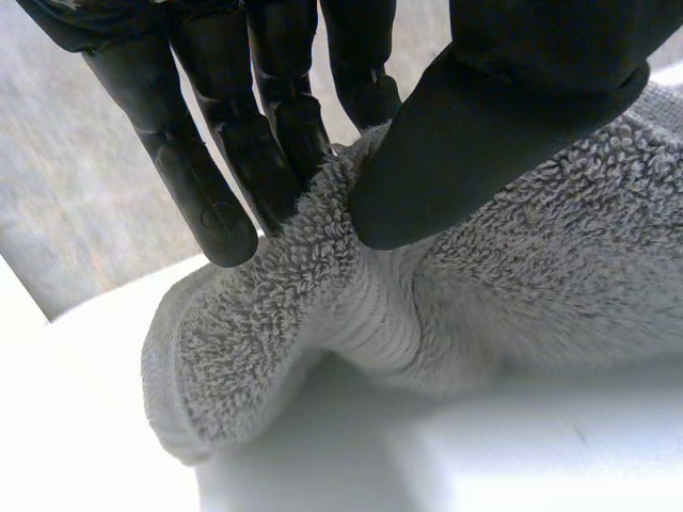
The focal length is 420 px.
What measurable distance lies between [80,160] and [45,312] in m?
0.22

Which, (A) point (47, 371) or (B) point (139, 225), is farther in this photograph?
(B) point (139, 225)

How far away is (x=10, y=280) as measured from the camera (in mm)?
539

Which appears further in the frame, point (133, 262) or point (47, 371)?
point (133, 262)

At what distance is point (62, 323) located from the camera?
0.54 m

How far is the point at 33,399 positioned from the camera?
1.312 feet

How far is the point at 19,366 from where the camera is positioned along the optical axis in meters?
0.47

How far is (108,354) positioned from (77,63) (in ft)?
1.18

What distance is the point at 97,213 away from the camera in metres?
0.57

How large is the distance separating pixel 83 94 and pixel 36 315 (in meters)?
0.30

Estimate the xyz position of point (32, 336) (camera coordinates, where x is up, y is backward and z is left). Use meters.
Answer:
(-0.097, -0.525, 0.392)

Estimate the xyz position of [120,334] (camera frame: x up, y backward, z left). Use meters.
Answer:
(-0.086, -0.475, 0.254)

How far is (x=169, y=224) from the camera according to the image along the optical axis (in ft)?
1.97

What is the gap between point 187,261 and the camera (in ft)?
2.00

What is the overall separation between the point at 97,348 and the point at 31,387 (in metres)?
0.07

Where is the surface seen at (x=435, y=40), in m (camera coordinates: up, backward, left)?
(0.331, -0.626, -0.141)

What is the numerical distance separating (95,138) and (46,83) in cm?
7.8

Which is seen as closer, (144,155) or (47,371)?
(47,371)

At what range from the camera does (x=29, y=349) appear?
50.1cm

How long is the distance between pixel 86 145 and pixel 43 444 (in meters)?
0.37

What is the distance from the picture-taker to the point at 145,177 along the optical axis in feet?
1.88
